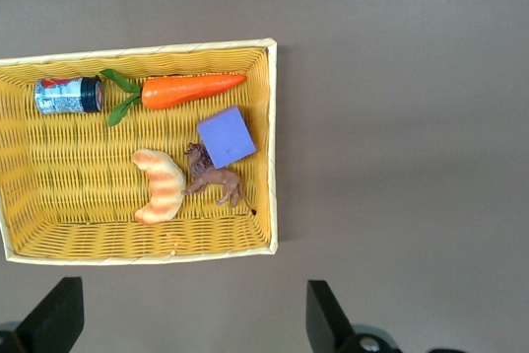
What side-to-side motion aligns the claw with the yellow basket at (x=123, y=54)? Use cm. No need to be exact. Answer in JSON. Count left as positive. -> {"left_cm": 11}
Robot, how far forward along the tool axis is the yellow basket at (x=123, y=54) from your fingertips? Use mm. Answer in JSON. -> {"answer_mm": 326}
